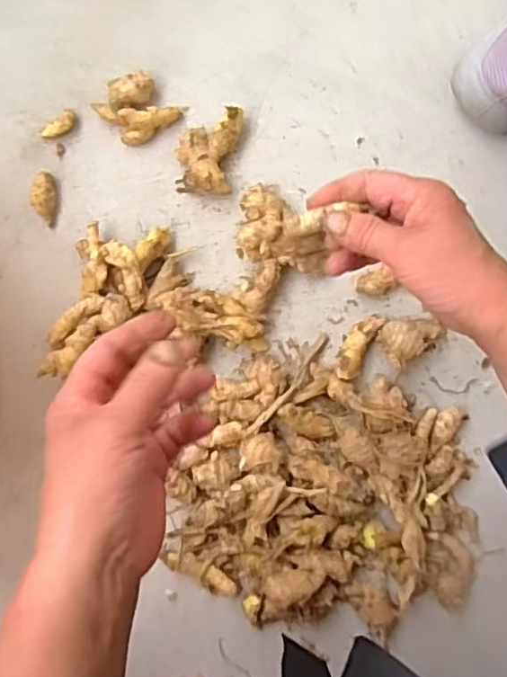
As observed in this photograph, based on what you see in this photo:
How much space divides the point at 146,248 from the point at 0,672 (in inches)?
13.73

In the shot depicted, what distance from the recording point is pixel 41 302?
550mm

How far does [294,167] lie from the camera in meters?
0.573

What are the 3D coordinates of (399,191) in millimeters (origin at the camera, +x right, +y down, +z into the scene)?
(82, -84, 347)

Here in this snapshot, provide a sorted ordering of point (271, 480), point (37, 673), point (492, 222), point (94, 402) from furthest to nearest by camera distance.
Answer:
point (492, 222) → point (271, 480) → point (94, 402) → point (37, 673)

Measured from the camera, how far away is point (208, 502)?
0.533 metres

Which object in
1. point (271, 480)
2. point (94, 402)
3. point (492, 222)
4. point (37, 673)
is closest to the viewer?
point (37, 673)

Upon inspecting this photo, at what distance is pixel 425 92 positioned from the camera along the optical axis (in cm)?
57.8

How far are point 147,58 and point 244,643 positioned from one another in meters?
0.529

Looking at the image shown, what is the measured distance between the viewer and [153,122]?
54.7cm

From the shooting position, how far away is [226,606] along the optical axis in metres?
0.554

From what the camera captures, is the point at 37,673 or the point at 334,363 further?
the point at 334,363

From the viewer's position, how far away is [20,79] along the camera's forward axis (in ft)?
1.812

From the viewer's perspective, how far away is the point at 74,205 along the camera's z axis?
0.554 meters

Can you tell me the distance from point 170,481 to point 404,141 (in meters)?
0.373

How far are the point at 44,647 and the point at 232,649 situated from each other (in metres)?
0.342

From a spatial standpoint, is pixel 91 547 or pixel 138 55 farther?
pixel 138 55

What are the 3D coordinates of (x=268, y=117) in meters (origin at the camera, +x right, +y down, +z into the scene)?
(0.014, -0.213, 0.573)

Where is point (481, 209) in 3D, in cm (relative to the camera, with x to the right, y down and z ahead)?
(21.4, -12.4, 58.6)

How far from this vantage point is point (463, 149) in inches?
22.83

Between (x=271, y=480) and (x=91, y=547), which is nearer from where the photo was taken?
(x=91, y=547)

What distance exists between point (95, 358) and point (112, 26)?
1.295 feet

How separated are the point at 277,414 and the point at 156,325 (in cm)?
23.4
